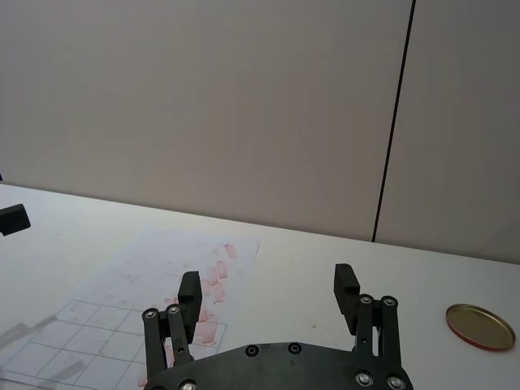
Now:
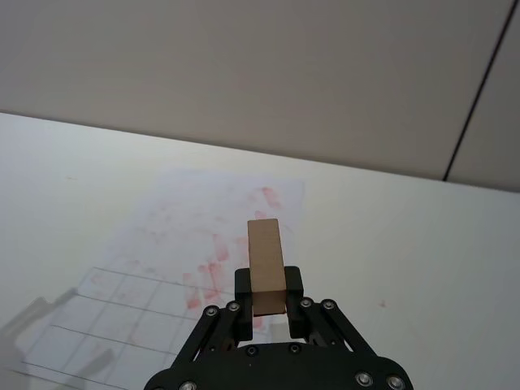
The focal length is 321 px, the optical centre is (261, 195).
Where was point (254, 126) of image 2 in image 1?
[220, 198]
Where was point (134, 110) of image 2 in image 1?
[121, 183]
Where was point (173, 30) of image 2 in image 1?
[161, 124]
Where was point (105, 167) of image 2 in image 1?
[91, 226]
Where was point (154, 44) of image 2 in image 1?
[146, 133]
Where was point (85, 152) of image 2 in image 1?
[75, 214]
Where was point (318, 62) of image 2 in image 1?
[268, 150]
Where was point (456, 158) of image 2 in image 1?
[375, 223]
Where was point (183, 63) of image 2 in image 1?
[166, 148]
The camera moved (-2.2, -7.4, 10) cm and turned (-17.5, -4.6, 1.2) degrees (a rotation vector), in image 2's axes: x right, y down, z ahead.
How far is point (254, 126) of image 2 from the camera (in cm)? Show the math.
Match in image 1: (220, 198)
Lens distortion: small
With the camera's turn undone = (220, 198) rotated by (17.5, 4.6, -1.2) degrees = (244, 98)
Parallax in y = 98 - 126 = -28 px
Pixels from centre = 98 - 195 = -97 px
Depth = (focal length * move down - pixels from centre * move ahead) / parallax = (321 * (-7.4) - (-97) * 10) / (-28) = (-2375.4 - (-970)) / (-28) = -1405.4 / (-28) = 50.2 cm
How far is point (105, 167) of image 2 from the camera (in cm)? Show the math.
Match in image 1: (91, 226)
Lens distortion: small
With the camera's turn undone = (91, 226) rotated by (17.5, 4.6, -1.2) degrees = (120, 131)
Parallax in y = 131 - 167 = -36 px
Pixels from centre = 131 - 195 = -64 px
Depth = (focal length * move down - pixels from centre * move ahead) / parallax = (321 * (-7.4) - (-64) * 10) / (-36) = (-2375.4 - (-640)) / (-36) = -1735.4 / (-36) = 48.2 cm
